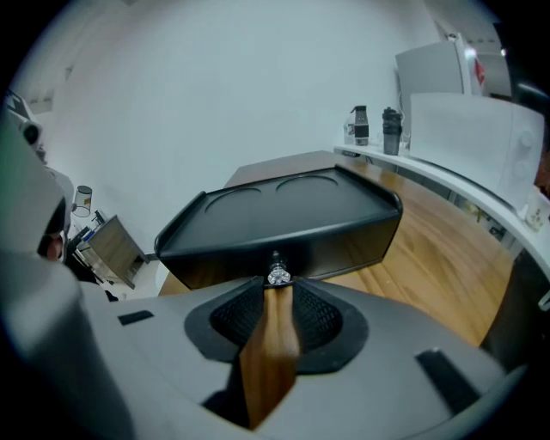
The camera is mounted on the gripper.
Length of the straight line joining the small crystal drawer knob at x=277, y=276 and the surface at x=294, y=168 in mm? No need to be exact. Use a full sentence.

As the crow flies, the small crystal drawer knob at x=277, y=276 to the surface at x=294, y=168 is 490 mm.

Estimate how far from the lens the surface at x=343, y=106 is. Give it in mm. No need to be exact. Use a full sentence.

The scene depth at the surface at x=343, y=106 is 646 mm.

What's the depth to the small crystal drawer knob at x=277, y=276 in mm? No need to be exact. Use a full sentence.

The small crystal drawer knob at x=277, y=276 sits 111 mm from the camera.

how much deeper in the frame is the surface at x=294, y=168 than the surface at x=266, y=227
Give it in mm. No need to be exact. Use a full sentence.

Relative to the camera, the surface at x=294, y=168 is deeper than the surface at x=266, y=227 by 401 mm.

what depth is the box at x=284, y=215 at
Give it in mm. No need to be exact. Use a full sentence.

The camera is separated from the box at x=284, y=215 by 130 mm.

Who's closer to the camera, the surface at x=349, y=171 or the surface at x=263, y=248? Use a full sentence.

In the comparison between the surface at x=349, y=171 and the surface at x=263, y=248, the closer to the camera is the surface at x=263, y=248.

